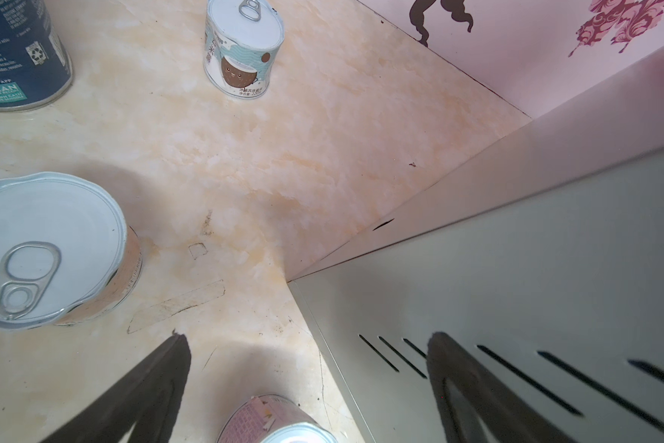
Compute the x-y correction (gripper frame, no approach) needed to point the gripper at the tall blue can at column 6, row 69.
(A) right by 19.4 cm; up by 8.7 cm
(B) left by 19.4 cm; down by 8.7 cm
(C) right by 19.4 cm; down by 8.7 cm
(D) left by 19.4 cm; up by 8.7 cm
D
What's the remaining forward stroke to the tall blue can at column 6, row 69?
(A) 12.7 cm
(B) 26.6 cm
A
